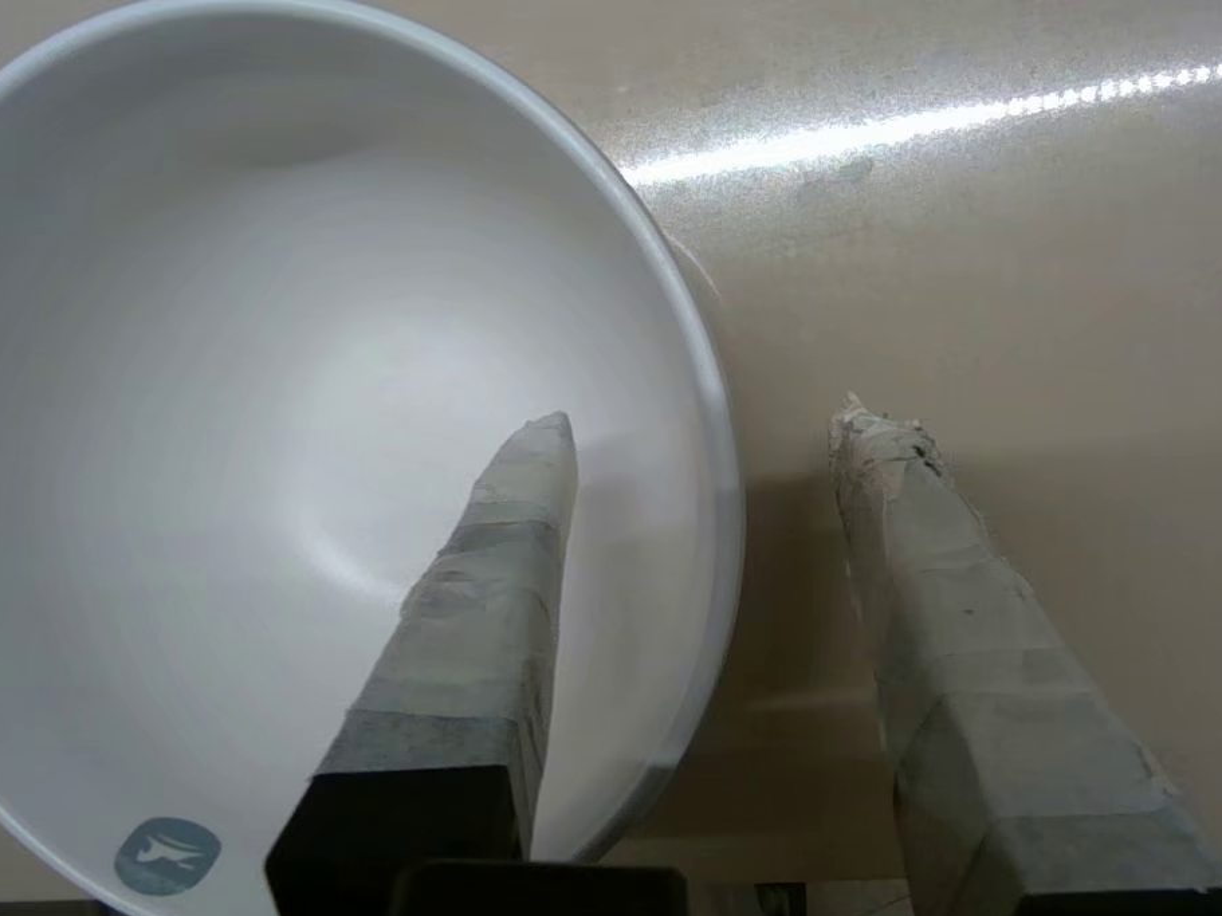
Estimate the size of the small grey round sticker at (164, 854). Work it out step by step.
Real size ≈ 1.1 cm
Edges: (132, 831), (199, 880)
Apparent size = √((199 − 132)² + (880 − 831)²) = 83 px
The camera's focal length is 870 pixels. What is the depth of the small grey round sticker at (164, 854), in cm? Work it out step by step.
Distance = focal length × real size / apparent size = 870 × 1.1 / 83 = 11.5 cm
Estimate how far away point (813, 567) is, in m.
0.157
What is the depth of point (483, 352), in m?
0.141
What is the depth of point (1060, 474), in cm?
14.3
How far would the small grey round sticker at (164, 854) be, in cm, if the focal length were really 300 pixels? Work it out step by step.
Distance = focal length × real size / apparent size = 300 × 1.1 / 83 = 4.0 cm
